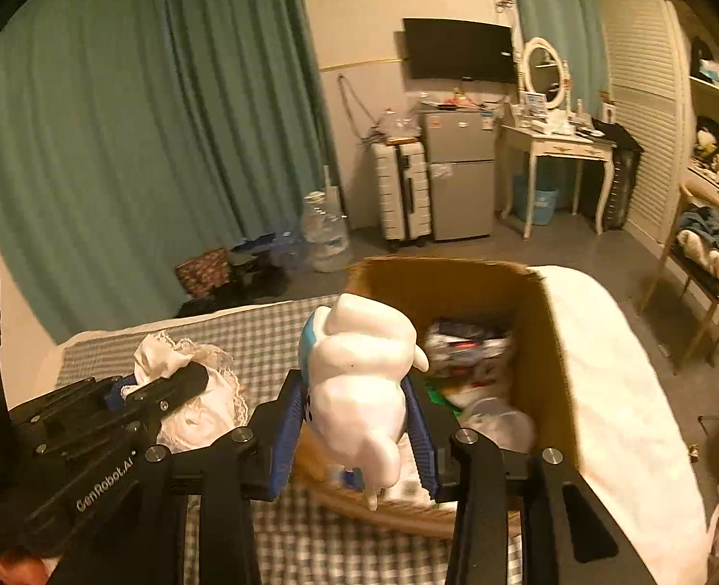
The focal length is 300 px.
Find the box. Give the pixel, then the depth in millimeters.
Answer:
(551, 363), 238 millimeters

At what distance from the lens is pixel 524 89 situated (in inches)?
53.18

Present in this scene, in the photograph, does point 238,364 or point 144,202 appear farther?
point 144,202

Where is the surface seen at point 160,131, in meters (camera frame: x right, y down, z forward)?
(-1.135, -0.937, 1.242)

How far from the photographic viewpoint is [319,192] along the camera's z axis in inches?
58.57

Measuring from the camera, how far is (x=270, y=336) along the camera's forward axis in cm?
48.9

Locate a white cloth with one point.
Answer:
(614, 388)

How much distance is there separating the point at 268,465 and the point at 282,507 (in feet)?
0.989

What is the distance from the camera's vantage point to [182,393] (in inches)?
4.97

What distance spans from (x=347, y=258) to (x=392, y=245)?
0.294 metres

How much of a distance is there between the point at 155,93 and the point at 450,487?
201.9cm

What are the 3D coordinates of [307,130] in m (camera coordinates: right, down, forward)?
(-0.332, -1.039, 1.698)

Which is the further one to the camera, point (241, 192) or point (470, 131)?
point (241, 192)

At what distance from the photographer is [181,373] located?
0.136m

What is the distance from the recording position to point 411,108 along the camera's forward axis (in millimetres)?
1574

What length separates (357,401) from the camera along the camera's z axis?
0.302 feet

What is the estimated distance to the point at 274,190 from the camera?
1933 mm

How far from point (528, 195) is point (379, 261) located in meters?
1.641

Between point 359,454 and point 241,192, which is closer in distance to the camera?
point 359,454
